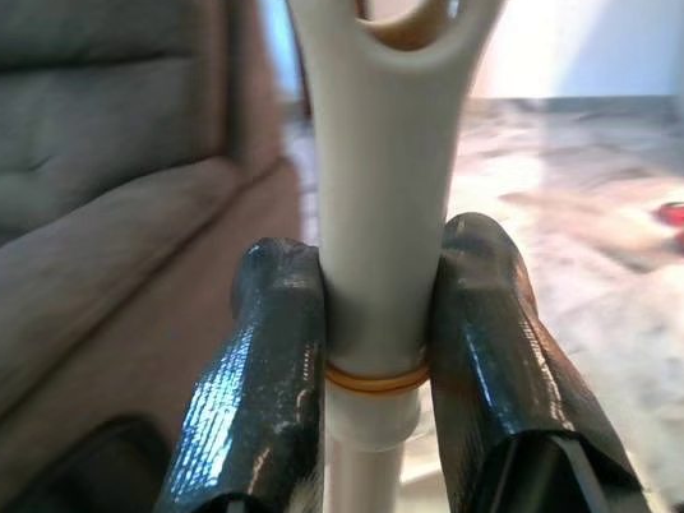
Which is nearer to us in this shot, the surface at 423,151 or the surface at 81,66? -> The surface at 423,151
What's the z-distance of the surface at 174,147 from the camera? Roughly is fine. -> 85 cm
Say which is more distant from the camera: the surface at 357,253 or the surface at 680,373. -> The surface at 680,373
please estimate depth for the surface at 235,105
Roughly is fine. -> 92 cm
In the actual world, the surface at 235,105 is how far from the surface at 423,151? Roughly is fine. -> 91 cm
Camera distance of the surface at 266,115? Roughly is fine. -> 98 cm
